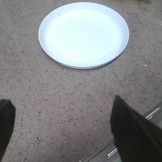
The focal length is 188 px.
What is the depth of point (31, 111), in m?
0.314
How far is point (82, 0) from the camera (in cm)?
47.3
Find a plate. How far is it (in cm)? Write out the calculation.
Pixel: (83, 35)
Endpoints: (38, 35), (129, 35)
Apparent size = 129 - 38 = 91 px
Real size ≈ 18.2 cm
Distance = focal length × real size / apparent size = 188 × 18.2 / 91 = 37.6 cm
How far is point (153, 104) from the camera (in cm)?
31.0
